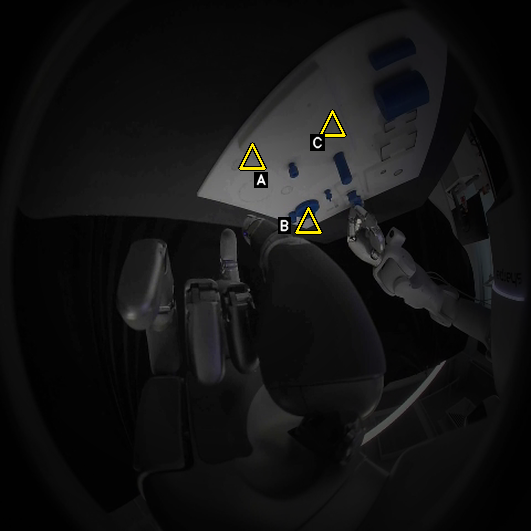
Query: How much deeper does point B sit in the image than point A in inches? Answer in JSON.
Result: {"answer_in": 11.1}
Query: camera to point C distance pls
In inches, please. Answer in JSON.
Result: {"answer_in": 5.1}
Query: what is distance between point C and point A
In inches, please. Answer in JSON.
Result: {"answer_in": 4.0}
